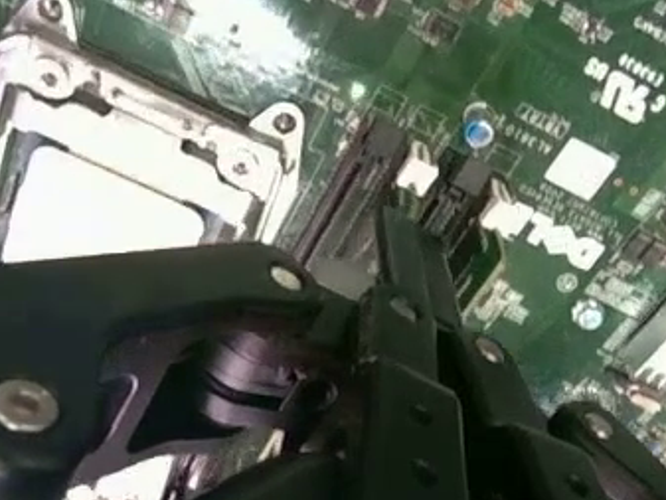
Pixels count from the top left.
* **greater camera distance (the spot at pixel [163, 336], the spot at pixel [629, 95]):** spot at pixel [629, 95]
* **extra camera distance the spot at pixel [615, 242] compared to the spot at pixel [95, 336] (inches):** 4.2
* **camera depth of the spot at pixel [378, 414] (inches):** 3.6
* **viewer distance to the spot at pixel [317, 354] (inches):** 4.8
* **distance camera to the spot at pixel [540, 208] (inches):** 7.5
* **dist the spot at pixel [540, 208] to the spot at pixel [629, 95] (inches):** 1.3
